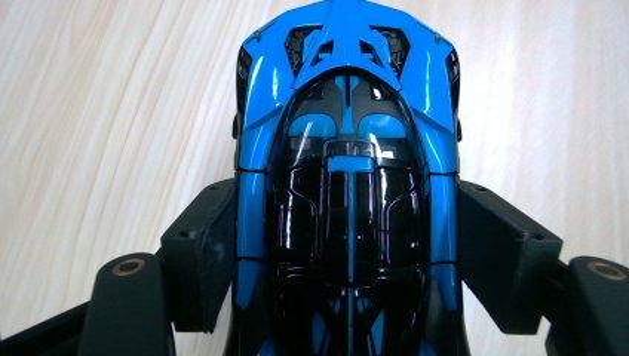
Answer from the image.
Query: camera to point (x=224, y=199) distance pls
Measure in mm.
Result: 78 mm
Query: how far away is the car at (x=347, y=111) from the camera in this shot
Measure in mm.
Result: 83 mm
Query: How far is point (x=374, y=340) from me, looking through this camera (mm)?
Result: 71 mm
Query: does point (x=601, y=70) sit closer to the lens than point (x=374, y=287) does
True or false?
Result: false
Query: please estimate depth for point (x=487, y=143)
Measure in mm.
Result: 177 mm
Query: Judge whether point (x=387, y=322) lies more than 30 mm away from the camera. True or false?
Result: true
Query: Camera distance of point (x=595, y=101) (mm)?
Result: 175 mm
